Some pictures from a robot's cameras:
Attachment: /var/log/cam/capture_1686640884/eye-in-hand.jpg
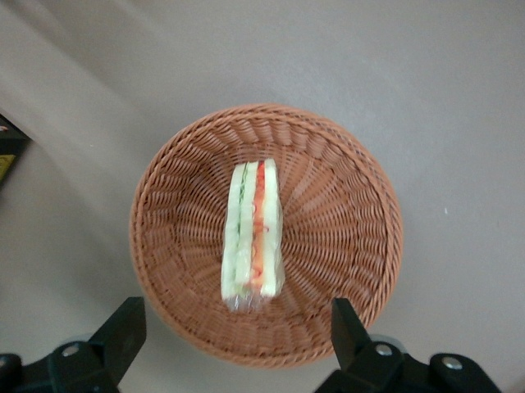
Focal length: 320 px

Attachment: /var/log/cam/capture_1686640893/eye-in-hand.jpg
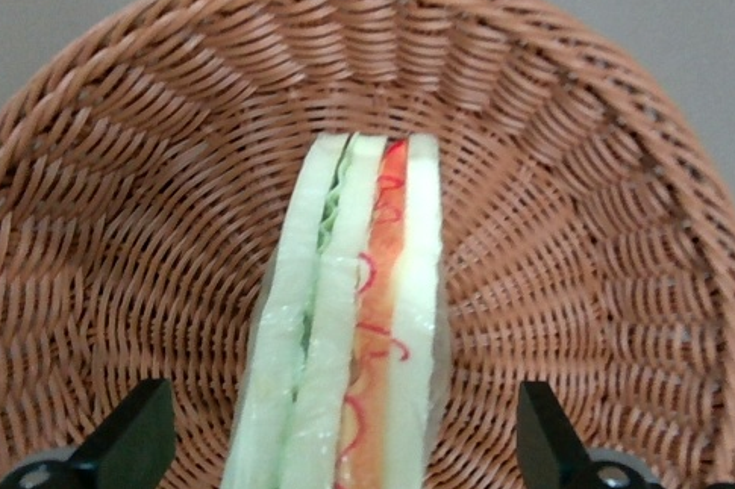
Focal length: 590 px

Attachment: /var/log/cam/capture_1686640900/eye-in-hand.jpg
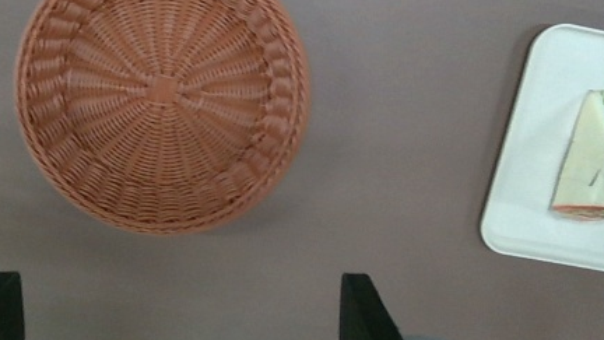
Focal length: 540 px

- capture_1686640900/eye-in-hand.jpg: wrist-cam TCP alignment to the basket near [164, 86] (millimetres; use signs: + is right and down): -51, -6
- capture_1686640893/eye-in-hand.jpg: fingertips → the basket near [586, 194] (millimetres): 126
